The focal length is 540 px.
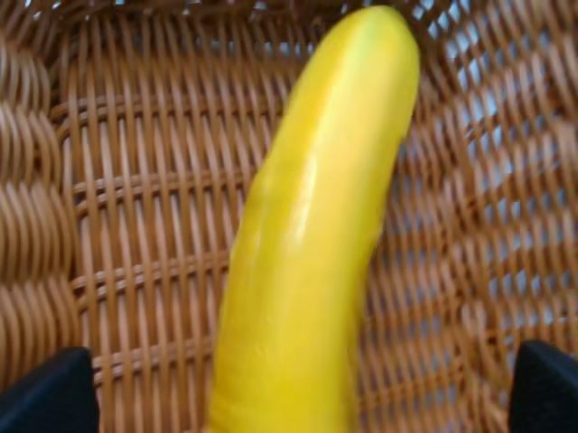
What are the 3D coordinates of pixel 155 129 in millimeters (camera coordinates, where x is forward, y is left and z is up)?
(189, 45, 31)

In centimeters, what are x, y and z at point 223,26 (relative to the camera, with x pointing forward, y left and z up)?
(20.3, 2.4, 7.2)

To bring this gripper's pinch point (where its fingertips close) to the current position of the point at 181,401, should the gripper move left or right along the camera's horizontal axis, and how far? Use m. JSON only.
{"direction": "left", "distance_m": 0.039}

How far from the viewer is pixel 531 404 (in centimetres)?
11.0

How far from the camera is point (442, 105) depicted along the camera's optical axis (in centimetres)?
22.8

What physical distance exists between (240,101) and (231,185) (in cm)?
3.2

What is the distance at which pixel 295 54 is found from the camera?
0.213m

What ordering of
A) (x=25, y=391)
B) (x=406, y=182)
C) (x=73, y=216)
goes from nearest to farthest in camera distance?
1. (x=25, y=391)
2. (x=73, y=216)
3. (x=406, y=182)

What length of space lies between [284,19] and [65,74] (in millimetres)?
85

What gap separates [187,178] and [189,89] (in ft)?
0.105

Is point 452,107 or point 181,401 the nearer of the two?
point 181,401

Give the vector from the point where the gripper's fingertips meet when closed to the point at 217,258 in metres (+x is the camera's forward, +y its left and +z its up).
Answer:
(0.071, 0.029, 0.017)

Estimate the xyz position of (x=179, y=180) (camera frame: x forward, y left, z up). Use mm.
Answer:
(189, 37, 14)

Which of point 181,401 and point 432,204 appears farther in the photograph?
point 432,204

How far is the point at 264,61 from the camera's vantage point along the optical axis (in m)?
0.207

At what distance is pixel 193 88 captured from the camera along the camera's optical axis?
195 millimetres

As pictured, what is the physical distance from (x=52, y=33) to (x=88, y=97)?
0.076ft

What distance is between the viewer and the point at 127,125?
18.5 centimetres

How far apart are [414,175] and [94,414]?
155mm

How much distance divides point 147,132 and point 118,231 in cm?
3.6

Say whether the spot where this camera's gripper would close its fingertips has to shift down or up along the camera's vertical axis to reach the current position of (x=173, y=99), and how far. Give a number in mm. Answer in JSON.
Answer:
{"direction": "up", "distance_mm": 73}

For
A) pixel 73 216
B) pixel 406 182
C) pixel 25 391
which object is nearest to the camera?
pixel 25 391

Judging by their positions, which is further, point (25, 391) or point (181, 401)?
point (181, 401)

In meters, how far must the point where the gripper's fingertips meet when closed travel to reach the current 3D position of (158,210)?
0.088

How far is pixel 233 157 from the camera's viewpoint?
0.200m

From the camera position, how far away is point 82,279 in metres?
0.173

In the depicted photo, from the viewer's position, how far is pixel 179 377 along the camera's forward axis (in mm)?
180
